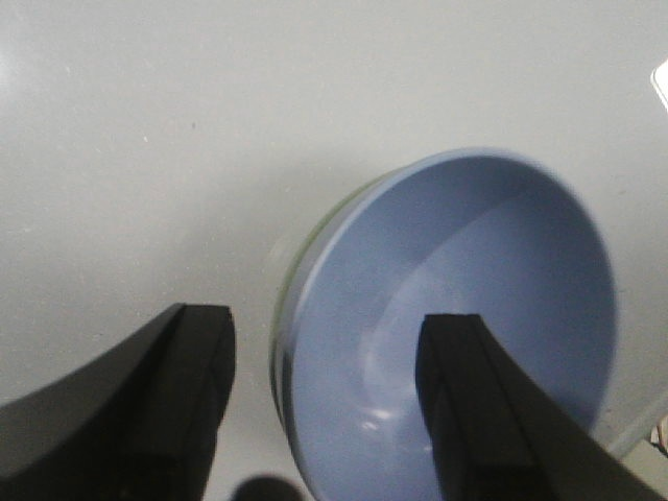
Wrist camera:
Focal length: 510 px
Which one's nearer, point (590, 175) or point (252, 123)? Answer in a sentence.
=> Between point (590, 175) and point (252, 123), the one more in the foreground is point (252, 123).
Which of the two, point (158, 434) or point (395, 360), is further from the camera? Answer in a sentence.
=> Of the pair point (158, 434) and point (395, 360), the one farther out is point (395, 360).
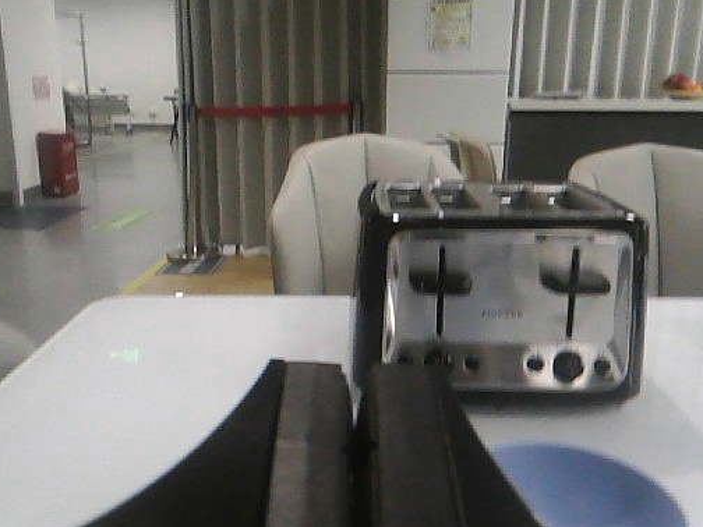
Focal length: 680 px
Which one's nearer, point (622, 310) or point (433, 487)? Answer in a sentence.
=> Between point (622, 310) and point (433, 487), the one more in the foreground is point (433, 487).
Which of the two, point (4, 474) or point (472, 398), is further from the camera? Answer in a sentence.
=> Of the pair point (4, 474) and point (472, 398), the one farther out is point (472, 398).
